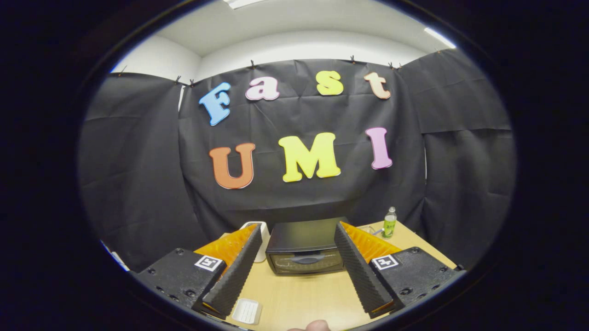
A straight line from the small green-labelled bottle located at 389,223 to the surface at 320,84 would be 1028 mm long.
Relative to the camera, the small green-labelled bottle located at 389,223 sits at a depth of 550 mm.
From the look of it, the dark toaster oven located at 304,247 is 415 mm from the camera.
